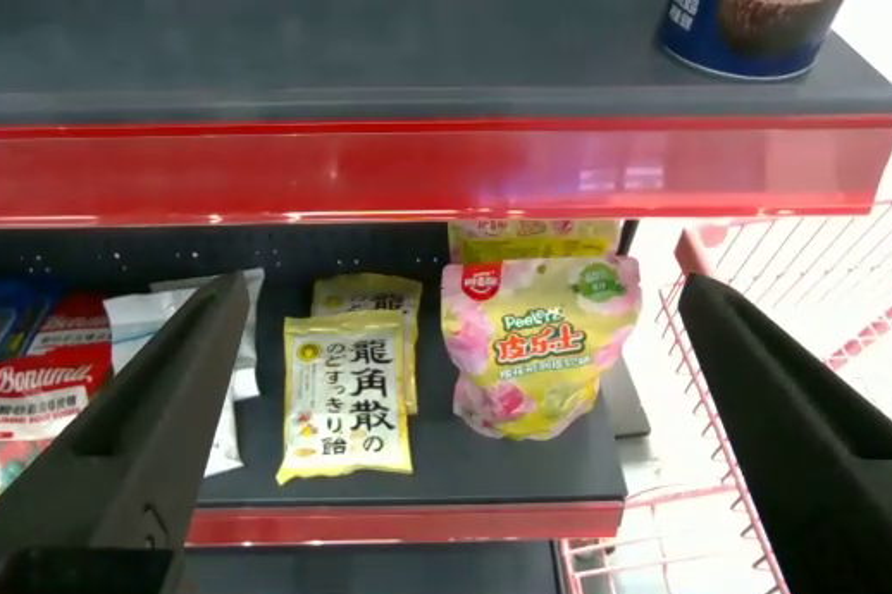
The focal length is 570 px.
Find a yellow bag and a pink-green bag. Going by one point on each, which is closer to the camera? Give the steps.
Yellow bag: at (343, 396), depth ≈ 58.0 cm
Pink-green bag: at (538, 345), depth ≈ 49.5 cm
Compare the depths: 49.5 < 58.0
Closer: pink-green bag
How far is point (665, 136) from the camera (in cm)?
22.0
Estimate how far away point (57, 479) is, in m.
0.071
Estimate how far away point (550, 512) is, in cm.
54.3
